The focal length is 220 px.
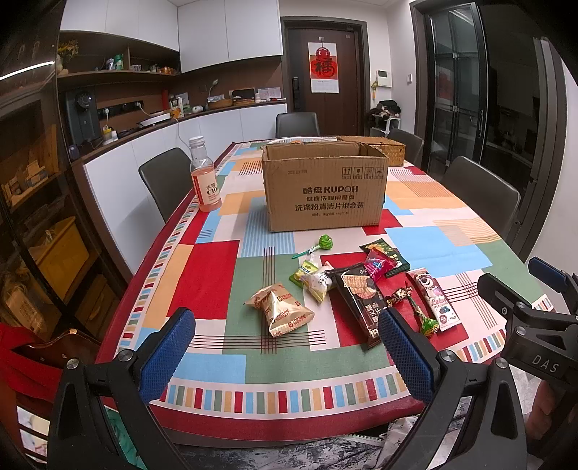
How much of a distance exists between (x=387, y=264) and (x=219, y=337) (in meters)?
0.270

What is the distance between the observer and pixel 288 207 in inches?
16.35

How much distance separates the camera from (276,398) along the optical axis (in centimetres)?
20.2

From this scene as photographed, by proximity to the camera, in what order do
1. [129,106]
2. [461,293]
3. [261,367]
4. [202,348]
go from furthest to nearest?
[129,106]
[461,293]
[202,348]
[261,367]

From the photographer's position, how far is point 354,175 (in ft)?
1.230

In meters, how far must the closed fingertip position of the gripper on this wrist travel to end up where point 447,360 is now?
0.094

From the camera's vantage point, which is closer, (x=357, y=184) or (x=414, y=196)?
(x=357, y=184)

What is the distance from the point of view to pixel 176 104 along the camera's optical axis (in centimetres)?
152.1

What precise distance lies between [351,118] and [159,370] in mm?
2940

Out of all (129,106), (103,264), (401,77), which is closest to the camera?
(103,264)

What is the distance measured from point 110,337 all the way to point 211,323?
0.626ft

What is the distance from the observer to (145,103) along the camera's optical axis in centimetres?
146.2

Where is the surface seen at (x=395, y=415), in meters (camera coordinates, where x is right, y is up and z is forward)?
(0.119, -0.184, 0.167)

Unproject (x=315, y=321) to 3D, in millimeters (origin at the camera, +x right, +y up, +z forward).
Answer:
(40, -101, 283)

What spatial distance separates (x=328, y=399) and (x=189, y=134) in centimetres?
208.4

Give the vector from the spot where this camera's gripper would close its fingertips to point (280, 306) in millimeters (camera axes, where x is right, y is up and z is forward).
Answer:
(-7, -40, 136)

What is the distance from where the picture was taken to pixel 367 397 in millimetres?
192

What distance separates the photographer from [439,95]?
1.301 metres

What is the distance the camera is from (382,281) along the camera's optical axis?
32.9 centimetres

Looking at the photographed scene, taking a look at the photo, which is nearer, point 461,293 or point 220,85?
point 461,293

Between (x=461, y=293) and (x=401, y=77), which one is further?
(x=401, y=77)

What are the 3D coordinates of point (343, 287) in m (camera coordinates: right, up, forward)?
(0.076, -0.055, 0.287)

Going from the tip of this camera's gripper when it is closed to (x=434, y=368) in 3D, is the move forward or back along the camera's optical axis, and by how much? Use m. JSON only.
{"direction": "back", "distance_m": 0.074}

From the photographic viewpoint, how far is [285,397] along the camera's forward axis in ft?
0.666

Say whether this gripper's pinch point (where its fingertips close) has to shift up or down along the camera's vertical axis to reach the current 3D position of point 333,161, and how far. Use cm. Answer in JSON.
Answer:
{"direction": "up", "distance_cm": 18.1}

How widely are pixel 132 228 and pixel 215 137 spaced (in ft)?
4.757

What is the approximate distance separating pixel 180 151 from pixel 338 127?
2.101m
